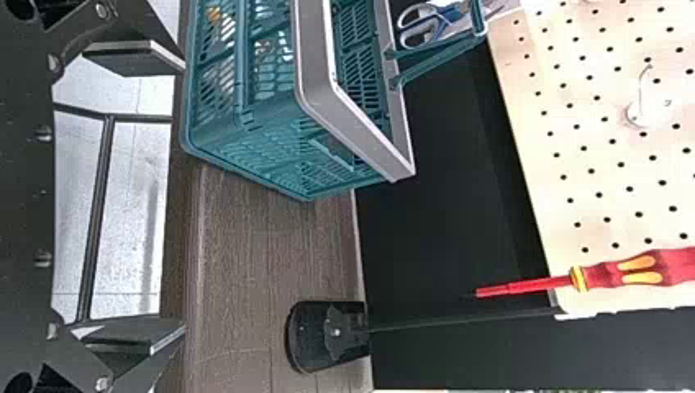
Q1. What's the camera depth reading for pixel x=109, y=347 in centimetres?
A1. 11.8 centimeters

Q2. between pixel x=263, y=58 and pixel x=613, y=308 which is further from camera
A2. Pixel x=613, y=308

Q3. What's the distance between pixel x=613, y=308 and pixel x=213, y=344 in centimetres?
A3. 41.6 centimeters

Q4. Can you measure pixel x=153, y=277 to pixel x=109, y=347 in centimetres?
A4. 105.3 centimeters

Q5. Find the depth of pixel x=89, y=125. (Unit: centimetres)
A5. 99.6 centimeters

